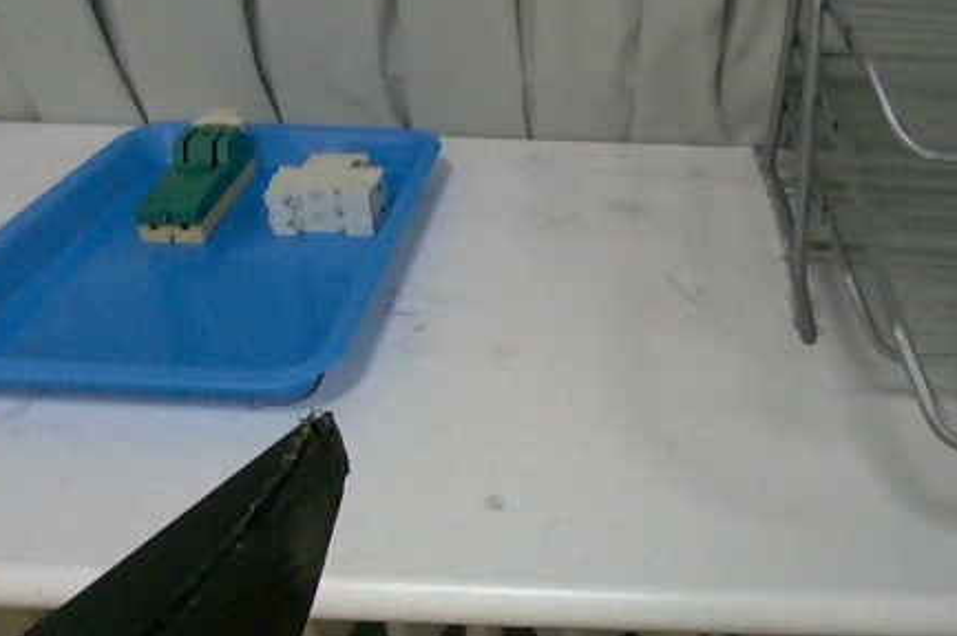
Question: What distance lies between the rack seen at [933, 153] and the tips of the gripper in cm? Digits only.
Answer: 34.4

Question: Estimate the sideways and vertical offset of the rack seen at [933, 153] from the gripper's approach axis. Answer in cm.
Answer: right 14.3, down 9.9

